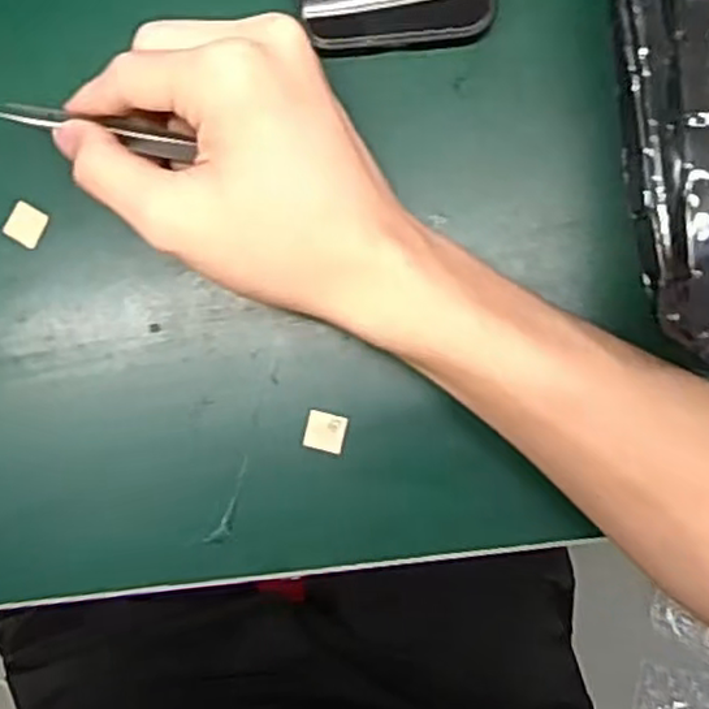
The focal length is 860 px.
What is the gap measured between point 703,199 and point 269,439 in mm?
186

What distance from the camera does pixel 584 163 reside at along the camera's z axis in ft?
1.163

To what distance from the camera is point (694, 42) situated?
0.283m

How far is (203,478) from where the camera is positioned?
0.358 m

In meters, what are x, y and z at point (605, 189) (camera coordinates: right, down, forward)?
(0.101, -0.066, 0.354)

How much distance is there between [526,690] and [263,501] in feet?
0.863

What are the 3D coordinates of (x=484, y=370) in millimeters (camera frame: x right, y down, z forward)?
(46, 6, 308)

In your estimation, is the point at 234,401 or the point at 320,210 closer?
the point at 320,210

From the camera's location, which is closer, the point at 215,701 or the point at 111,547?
the point at 111,547

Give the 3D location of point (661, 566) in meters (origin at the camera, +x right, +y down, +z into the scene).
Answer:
(0.111, 0.077, 0.316)

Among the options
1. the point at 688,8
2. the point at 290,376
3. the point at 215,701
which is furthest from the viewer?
the point at 215,701

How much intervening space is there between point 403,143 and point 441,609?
11.64 inches

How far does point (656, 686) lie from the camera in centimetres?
103.9

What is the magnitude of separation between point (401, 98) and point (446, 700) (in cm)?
35.4

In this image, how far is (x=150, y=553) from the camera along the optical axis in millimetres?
358

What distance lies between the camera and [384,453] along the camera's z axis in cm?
35.5

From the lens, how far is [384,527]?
35.7 cm

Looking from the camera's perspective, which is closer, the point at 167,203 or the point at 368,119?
the point at 167,203

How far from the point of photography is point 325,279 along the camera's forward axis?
0.994 ft

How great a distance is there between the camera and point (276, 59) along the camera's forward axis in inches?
11.12

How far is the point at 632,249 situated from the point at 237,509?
0.193 m

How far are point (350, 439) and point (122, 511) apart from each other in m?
0.102

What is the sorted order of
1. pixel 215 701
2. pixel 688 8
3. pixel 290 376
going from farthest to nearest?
pixel 215 701 > pixel 290 376 > pixel 688 8
